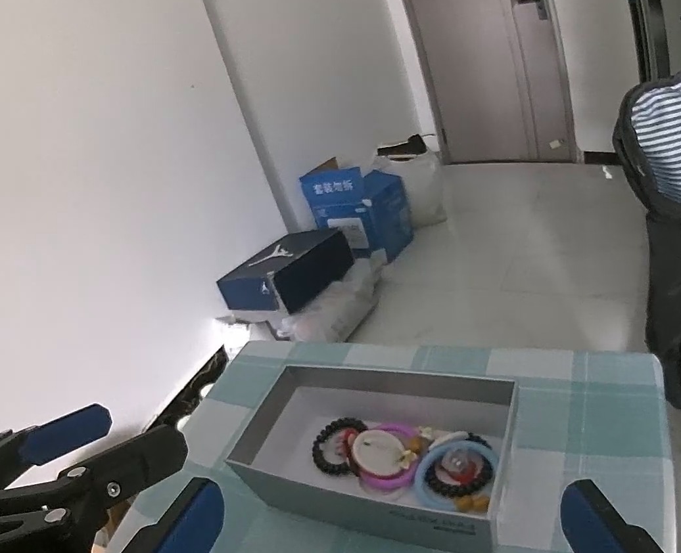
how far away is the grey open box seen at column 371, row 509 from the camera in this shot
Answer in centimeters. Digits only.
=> 20.0
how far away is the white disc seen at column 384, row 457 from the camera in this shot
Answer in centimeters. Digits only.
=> 26.5
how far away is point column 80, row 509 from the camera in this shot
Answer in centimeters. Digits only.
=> 8.4
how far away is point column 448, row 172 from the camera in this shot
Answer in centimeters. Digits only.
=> 231.2
